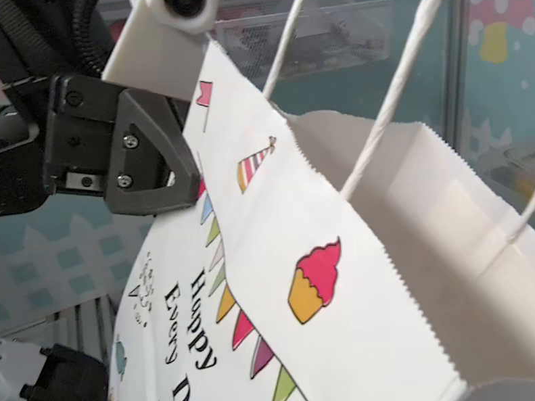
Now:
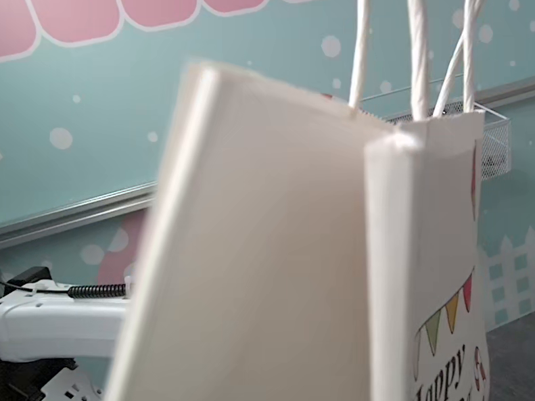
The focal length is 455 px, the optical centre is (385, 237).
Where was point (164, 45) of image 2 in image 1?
out of view
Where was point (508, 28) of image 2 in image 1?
out of view
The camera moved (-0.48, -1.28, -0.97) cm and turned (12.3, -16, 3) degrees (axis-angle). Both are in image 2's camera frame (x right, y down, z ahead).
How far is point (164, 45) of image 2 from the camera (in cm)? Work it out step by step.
Same point in image 1: out of view, so can't triangulate
Estimated depth ≈ 65.3 cm
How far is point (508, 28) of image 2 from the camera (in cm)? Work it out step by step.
Same point in image 1: out of view, so can't triangulate
Estimated depth ≈ 82.2 cm
